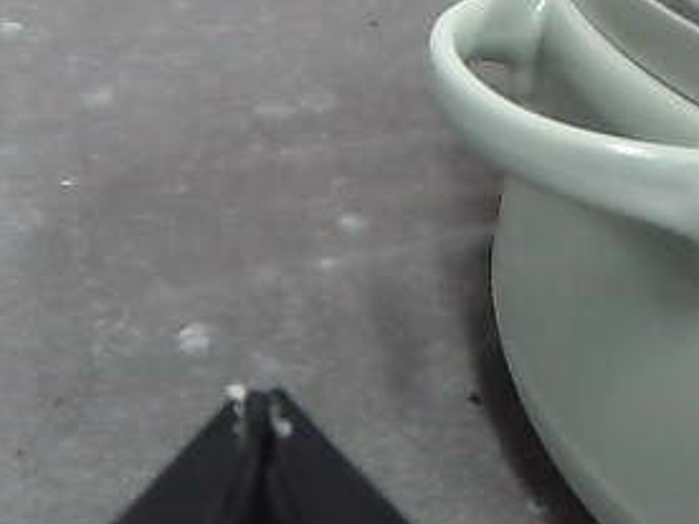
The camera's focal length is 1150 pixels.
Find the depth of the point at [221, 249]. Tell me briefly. The point at [221, 249] has a depth from the camera of 0.363 metres.
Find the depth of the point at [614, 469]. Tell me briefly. The point at [614, 469] has a depth from the camera of 0.237 metres.
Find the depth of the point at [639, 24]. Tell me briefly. The point at [639, 24] has a depth from the camera of 0.201 metres.
